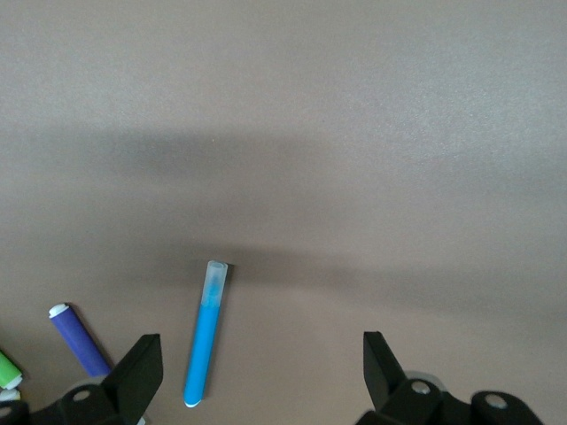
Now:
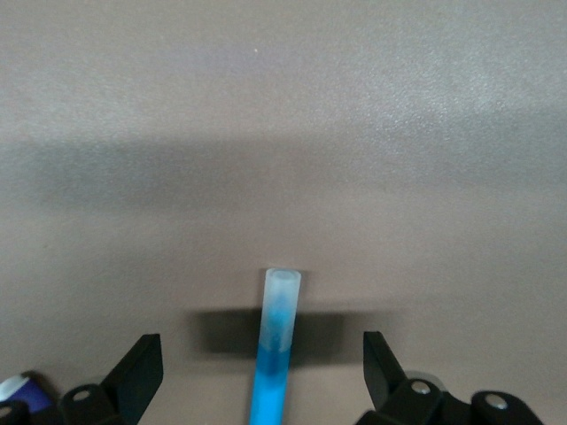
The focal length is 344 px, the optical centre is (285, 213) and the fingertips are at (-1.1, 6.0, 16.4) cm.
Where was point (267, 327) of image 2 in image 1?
[205, 293]
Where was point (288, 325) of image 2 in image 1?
[218, 292]
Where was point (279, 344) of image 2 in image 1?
[213, 303]
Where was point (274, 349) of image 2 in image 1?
[209, 305]
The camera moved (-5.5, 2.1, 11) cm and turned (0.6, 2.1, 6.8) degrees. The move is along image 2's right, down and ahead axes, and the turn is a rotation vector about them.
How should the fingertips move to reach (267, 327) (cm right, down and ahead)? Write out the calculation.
Match in image 1: (205, 293)
Lens distortion: small
Corrected for the turn = (205, 293) rotated by (-0.6, -2.1, -6.8) degrees = (202, 307)
Parallax in x = 202 − 267 = -65 px
Pixels from centre = 202 − 285 = -83 px
Depth = (focal length × move right − pixels from centre × move ahead) ÷ parallax = (344 × (-5.5) − (-83) × 11) ÷ (-65) = (-1892 − (-913)) ÷ (-65) = -979 ÷ (-65) = 15.1 cm
Right of the camera = (x − centre x) × depth ÷ focal length = (267 − 285) × 15.1 ÷ 344 = -0.8 cm
Down from the camera = (y − centre y) × depth ÷ focal length = (327 − 213) × 15.1 ÷ 344 = 5.0 cm
From the fingertips = (right, down, depth) − fingertips = (-0.8, 5.0, 15.1) − (-1.1, 6.0, 16.4) = (0.3, -1.0, -1.3) cm
Is that point where the fingertips would close? maybe
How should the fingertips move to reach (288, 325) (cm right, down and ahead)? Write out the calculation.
Match in image 1: (218, 292)
Lens distortion: small
Corrected for the turn = (218, 292) rotated by (-0.6, -2.1, -6.8) degrees = (215, 305)
Parallax in x = 215 − 288 = -73 px
Pixels from centre = 215 − 285 = -70 px
Depth = (focal length × move right − pixels from centre × move ahead) ÷ parallax = (344 × (-5.5) − (-70) × 11) ÷ (-73) = (-1892 − (-770)) ÷ (-73) = -1122 ÷ (-73) = 15.4 cm
Right of the camera = (x − centre x) × depth ÷ focal length = (288 − 285) × 15.4 ÷ 344 = 0.1 cm
Down from the camera = (y − centre y) × depth ÷ focal length = (325 − 213) × 15.4 ÷ 344 = 5.0 cm
From the fingertips = (right, down, depth) − fingertips = (0.1, 5.0, 15.4) − (-1.1, 6.0, 16.4) = (1.2, -1.0, -1.0) cm
Is that point where the fingertips would close? maybe
